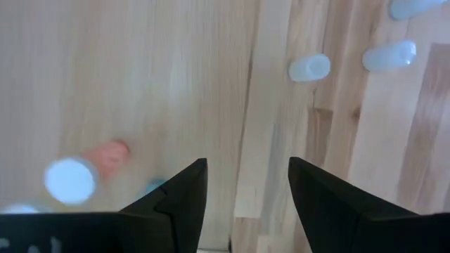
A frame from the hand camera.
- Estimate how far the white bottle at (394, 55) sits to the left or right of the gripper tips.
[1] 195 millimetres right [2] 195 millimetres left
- [1]
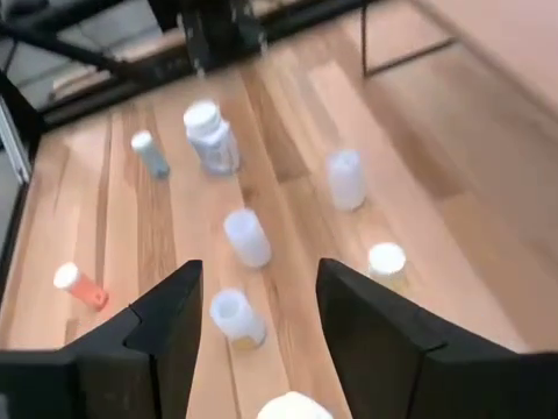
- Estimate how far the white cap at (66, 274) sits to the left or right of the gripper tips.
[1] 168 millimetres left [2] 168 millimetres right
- [1]
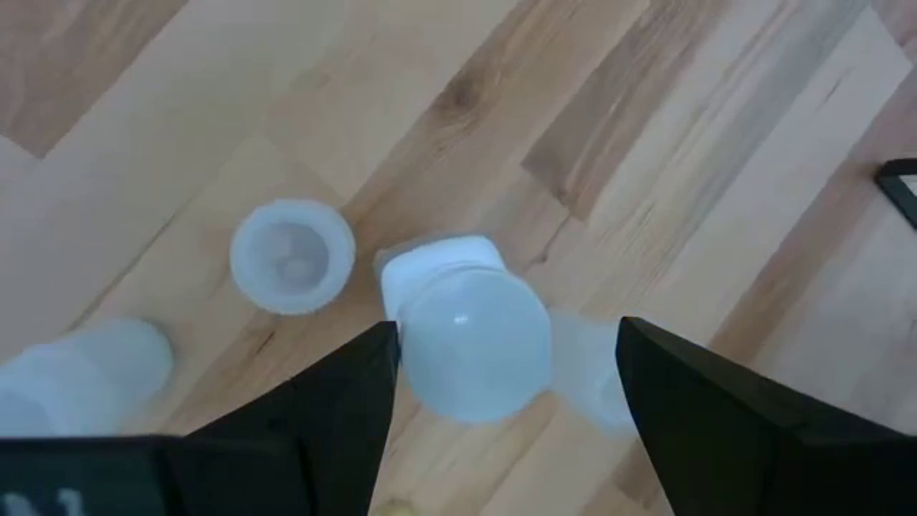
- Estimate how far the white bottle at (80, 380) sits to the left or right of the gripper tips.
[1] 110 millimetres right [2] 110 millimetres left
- [2]
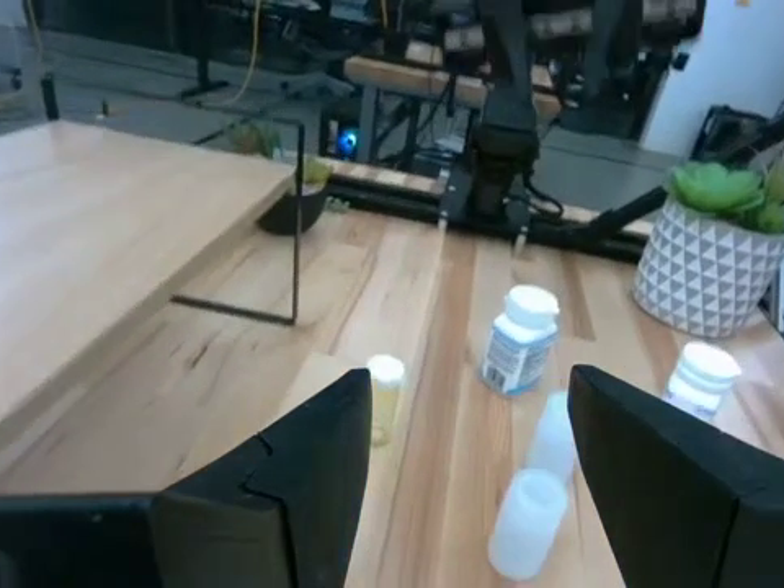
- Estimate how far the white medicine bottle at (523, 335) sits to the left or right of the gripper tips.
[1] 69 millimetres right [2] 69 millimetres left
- [1]
